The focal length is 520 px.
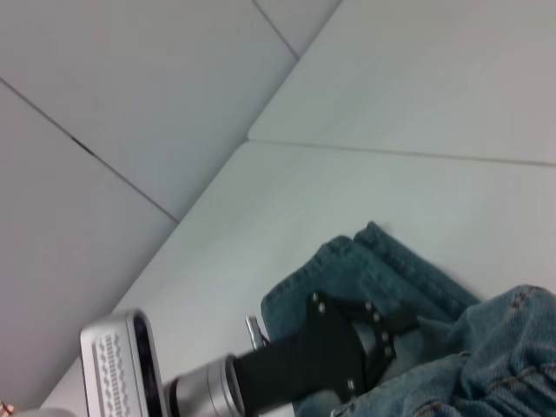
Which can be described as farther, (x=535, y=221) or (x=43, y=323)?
(x=43, y=323)

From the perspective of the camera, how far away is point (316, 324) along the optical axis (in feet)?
1.347

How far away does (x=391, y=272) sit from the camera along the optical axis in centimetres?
52.9

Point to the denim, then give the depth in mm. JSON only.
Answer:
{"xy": [382, 260], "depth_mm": 551}

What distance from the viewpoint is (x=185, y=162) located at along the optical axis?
0.924 meters

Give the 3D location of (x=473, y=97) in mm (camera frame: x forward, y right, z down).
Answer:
(622, 223, -131)

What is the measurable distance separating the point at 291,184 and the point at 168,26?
13.39 inches

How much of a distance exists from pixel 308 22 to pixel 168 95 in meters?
0.327

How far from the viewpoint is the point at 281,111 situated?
0.934 m

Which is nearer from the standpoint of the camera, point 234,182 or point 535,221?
point 535,221

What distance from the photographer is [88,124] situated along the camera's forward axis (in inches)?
32.11

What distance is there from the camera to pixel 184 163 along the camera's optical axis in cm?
92.5

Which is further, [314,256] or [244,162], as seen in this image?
[244,162]

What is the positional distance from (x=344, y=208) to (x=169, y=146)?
380 mm

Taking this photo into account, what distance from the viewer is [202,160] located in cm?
94.4

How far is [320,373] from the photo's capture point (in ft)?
1.266

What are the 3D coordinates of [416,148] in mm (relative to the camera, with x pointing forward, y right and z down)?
(634, 160, -73)

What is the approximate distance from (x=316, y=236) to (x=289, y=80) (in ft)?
1.432
